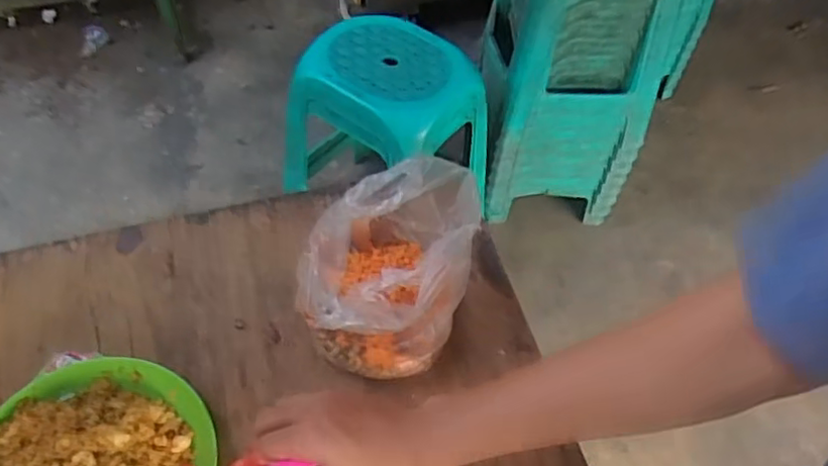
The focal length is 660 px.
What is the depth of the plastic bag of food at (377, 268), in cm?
58.7
